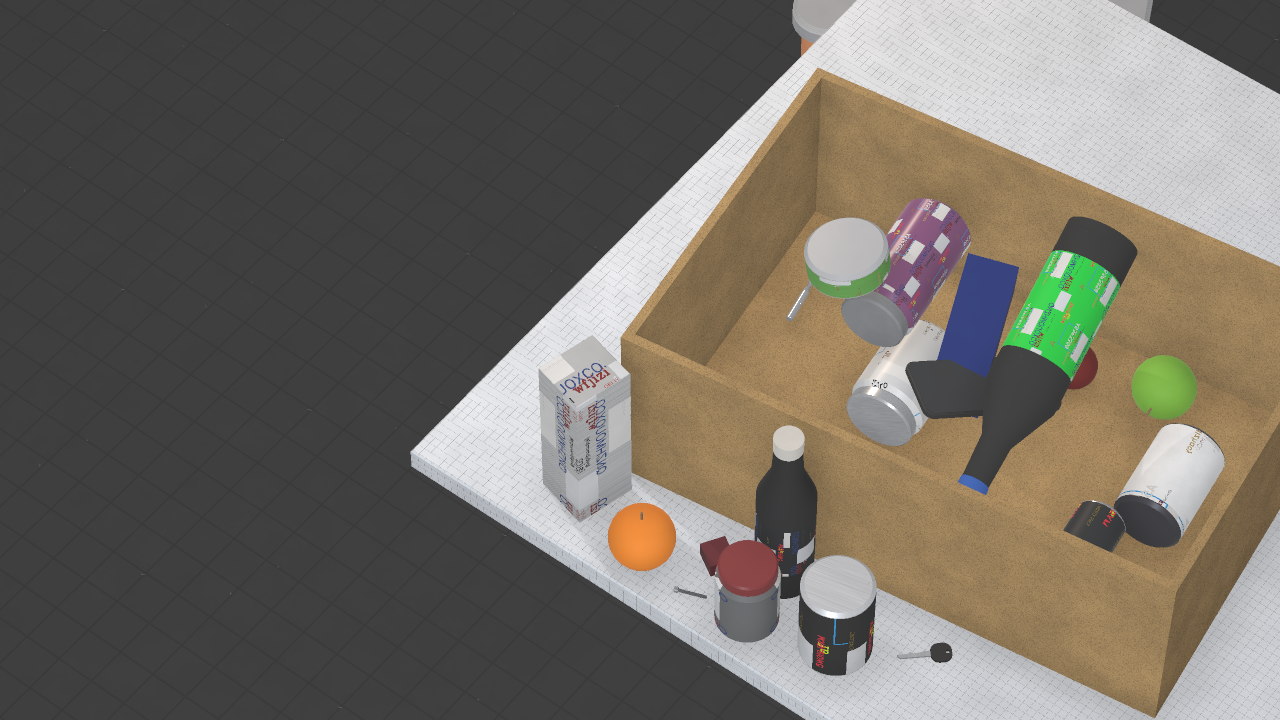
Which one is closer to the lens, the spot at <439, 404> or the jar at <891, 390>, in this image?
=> The jar at <891, 390>
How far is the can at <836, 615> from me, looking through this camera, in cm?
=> Roughly 415 cm
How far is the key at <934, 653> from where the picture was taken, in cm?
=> Roughly 425 cm
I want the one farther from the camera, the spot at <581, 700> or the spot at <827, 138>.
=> The spot at <581, 700>
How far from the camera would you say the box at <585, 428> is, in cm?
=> Roughly 423 cm
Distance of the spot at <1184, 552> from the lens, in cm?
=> Roughly 432 cm
